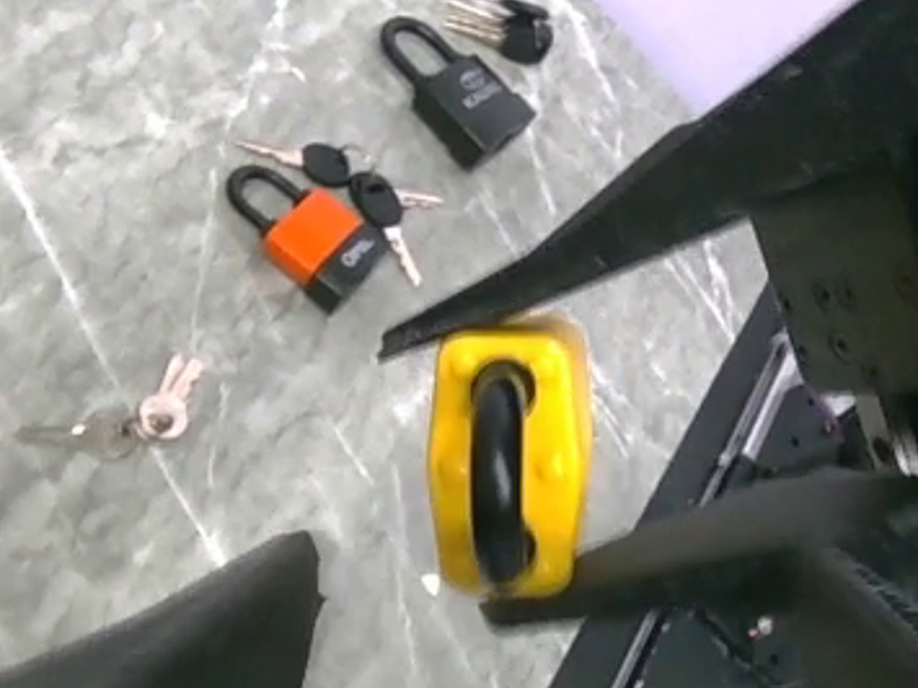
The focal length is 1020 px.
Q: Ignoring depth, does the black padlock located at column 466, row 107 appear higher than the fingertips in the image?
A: Yes.
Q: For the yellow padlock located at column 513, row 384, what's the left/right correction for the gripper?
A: Left by 0.8 cm.
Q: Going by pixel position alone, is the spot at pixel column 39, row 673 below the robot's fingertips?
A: Yes.
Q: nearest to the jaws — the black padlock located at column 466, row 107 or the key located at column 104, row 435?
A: The key.
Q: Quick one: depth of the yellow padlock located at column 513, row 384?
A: ~16.0 cm.
